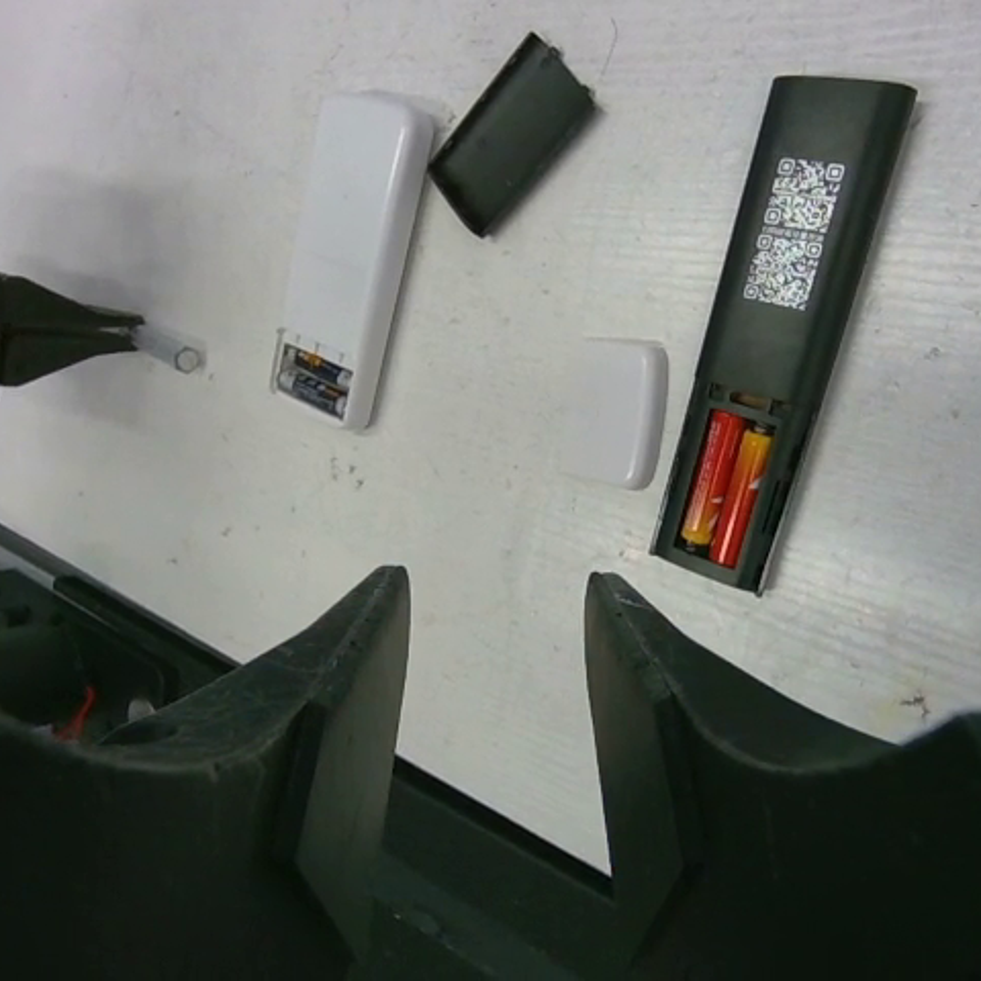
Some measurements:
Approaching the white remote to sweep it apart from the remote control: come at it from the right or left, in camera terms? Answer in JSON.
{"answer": "right"}
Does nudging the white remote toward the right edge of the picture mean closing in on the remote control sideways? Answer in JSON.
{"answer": "yes"}
